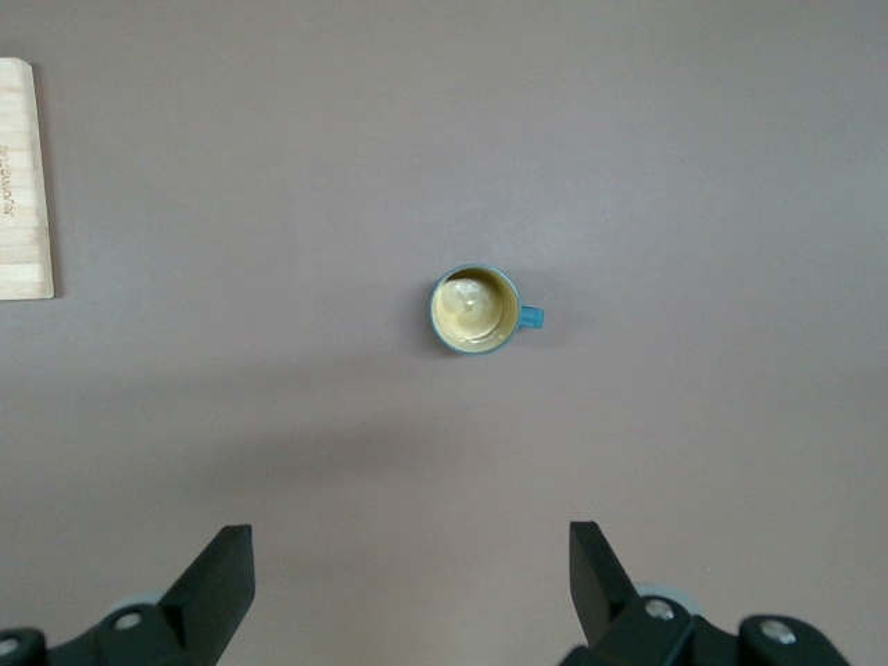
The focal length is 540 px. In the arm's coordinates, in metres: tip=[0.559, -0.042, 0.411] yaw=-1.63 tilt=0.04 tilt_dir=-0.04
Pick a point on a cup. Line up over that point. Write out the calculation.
Cup: at (476, 311)
Going straight down, the gripper lands at: (434, 363)
Error right in the picture ~ 0.046 m
Error up in the picture ~ 0.055 m
Picture right, in the arm's axes = (cos(yaw), sin(yaw)) = (cos(-1.63), sin(-1.63)) = (-0.059, -0.998)
Picture up, in the arm's axes = (-sin(yaw), cos(yaw)) = (0.998, -0.059)
Move = error right * picture right + error up * picture up = 0.046 * (-0.059, -0.998) + 0.055 * (0.998, -0.059) = (0.052, -0.049) m
Target = tip + move = (0.559, -0.042) + (0.052, -0.049) = (0.611, -0.091) m
Distance to move = sqrt(0.052**2 + (-0.049)**2) = 0.071 m
Lined up before the move (within 0.02 m)? 0.071 >= 0.02, so no
